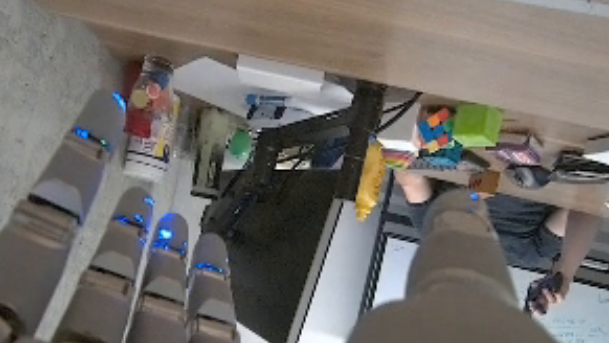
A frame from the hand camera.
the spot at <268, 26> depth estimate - 62.2 cm
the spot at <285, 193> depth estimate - 109.1 cm
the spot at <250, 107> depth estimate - 112.0 cm
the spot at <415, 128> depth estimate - 88.8 cm
